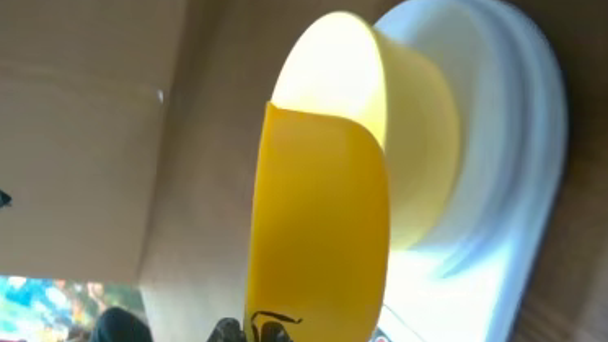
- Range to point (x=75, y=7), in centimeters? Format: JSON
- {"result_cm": 91.7}
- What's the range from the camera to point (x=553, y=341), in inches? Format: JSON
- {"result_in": 8.8}
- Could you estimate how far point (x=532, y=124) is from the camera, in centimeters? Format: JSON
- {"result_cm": 21.4}
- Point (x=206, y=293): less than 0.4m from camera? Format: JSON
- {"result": false}
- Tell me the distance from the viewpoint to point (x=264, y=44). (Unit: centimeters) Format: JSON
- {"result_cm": 56.7}
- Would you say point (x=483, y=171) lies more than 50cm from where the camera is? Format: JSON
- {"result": false}
